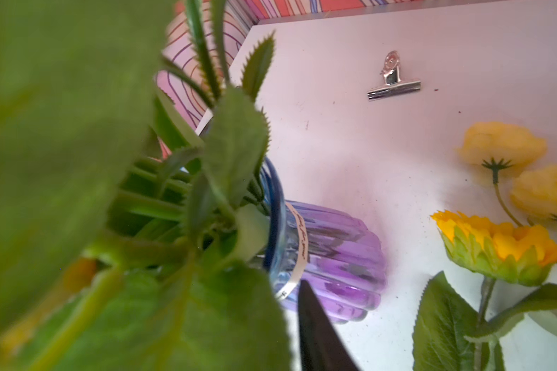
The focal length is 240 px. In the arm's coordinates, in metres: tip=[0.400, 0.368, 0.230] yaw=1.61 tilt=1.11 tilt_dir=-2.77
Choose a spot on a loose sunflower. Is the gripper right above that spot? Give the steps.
Loose sunflower: pixel (502, 243)
Spot straight below the gripper: (379, 306)
Gap right in the image: about 0.103 m
Gap up in the image: about 0.034 m
Image right, in the arm's axes = (cos(yaw), sin(yaw)) = (cos(1.61), sin(1.61)) = (-0.039, 0.999)
Image up, in the arm's axes = (-sin(yaw), cos(yaw)) = (-0.999, -0.039)
Move = gap right * image right + gap up * image up = 0.103 * (-0.039, 0.999) + 0.034 * (-0.999, -0.039) = (-0.038, 0.102) m
Goal = tip + move = (0.400, 0.368) + (-0.038, 0.102) = (0.362, 0.470) m
Length of the move = sqrt((-0.038)^2 + 0.102^2) = 0.109 m
Lined up (within 0.02 m)? 0.109 >= 0.02, so no
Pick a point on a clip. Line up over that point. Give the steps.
Clip: pixel (392, 82)
Spot straight below the gripper: (379, 306)
Gap right in the image: about 0.076 m
Gap up in the image: about 0.250 m
Image right, in the arm's axes = (cos(yaw), sin(yaw)) = (cos(1.61), sin(1.61)) = (-0.039, 0.999)
Image up, in the arm's axes = (-sin(yaw), cos(yaw)) = (-0.999, -0.039)
Move = gap right * image right + gap up * image up = 0.076 * (-0.039, 0.999) + 0.250 * (-0.999, -0.039) = (-0.253, 0.066) m
Goal = tip + move = (0.400, 0.368) + (-0.253, 0.066) = (0.147, 0.434) m
Length of the move = sqrt((-0.253)^2 + 0.066^2) = 0.261 m
Lined up before the move (within 0.02 m)? 0.261 >= 0.02, so no
